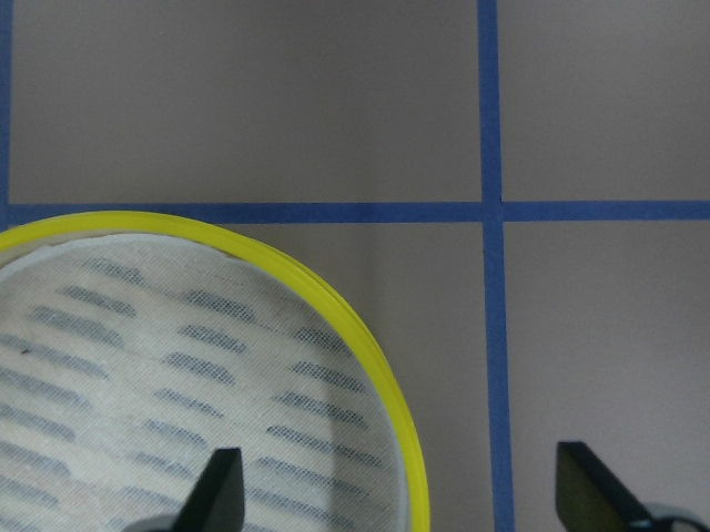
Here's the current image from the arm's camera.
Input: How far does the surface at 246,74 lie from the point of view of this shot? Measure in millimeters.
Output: About 246 mm.
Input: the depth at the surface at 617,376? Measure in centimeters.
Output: About 24.4 cm.
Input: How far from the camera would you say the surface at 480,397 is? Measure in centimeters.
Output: About 24.1 cm.
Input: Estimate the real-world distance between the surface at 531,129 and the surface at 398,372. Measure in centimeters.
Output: About 13.4 cm.
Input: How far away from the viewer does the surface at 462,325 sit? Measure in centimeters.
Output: About 24.3 cm.
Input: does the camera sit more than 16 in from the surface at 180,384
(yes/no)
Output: No.
